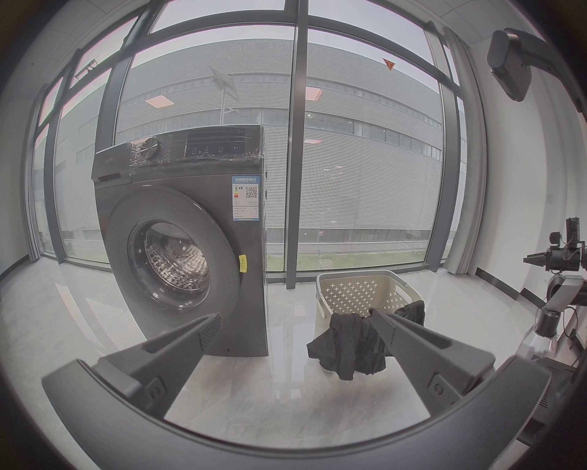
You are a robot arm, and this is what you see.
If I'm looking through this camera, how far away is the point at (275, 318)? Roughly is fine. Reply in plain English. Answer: 80cm.
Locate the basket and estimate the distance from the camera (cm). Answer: (366, 292), 67cm
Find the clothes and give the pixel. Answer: (354, 347)
